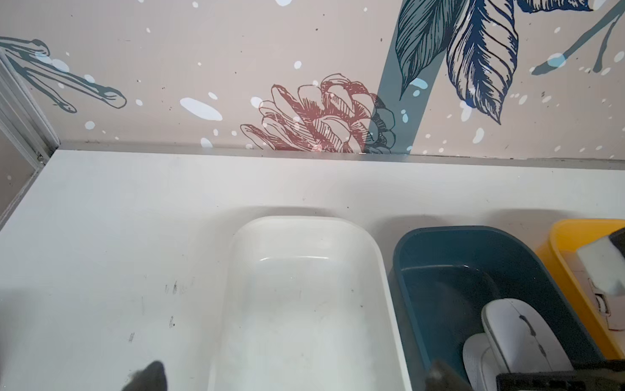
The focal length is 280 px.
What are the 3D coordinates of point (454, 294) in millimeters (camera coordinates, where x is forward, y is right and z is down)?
(351, 170, 113)

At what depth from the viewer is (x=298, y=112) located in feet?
1.562

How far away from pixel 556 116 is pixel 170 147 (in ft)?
2.177

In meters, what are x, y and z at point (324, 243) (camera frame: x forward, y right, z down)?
(0.345, 0.013, 0.055)

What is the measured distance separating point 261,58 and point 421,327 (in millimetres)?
386

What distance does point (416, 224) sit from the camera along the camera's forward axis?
1.375 ft

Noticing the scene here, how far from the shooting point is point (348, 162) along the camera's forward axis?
48.7cm

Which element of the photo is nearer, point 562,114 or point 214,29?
point 214,29

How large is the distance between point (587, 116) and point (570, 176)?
0.326 ft

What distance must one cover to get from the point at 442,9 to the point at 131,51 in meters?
0.421

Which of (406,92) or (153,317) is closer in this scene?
(153,317)

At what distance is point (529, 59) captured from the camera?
1.482ft

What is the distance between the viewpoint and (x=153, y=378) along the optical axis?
81 millimetres

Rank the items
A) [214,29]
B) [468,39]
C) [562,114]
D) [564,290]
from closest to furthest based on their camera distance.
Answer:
[564,290] → [214,29] → [468,39] → [562,114]

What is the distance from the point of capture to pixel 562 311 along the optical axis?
29.1 centimetres

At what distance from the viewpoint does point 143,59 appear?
1.304 ft

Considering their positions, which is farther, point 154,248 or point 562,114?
point 562,114

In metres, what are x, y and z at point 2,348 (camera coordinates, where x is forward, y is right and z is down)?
(0.259, -0.311, 0.144)

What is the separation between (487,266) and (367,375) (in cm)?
19.8

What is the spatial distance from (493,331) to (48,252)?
48.0 cm

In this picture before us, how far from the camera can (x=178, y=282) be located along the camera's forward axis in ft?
1.063

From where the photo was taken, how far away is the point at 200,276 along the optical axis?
1.087ft

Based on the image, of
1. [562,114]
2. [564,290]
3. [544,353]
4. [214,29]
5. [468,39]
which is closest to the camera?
[544,353]
